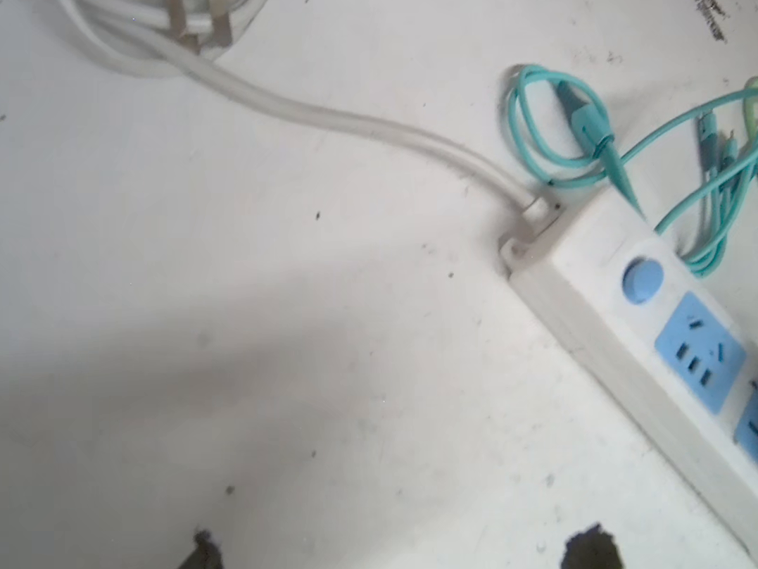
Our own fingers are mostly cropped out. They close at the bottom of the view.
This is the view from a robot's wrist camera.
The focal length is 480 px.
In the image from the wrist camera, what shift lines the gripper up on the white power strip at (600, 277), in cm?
Right 8.1 cm, up 1.1 cm
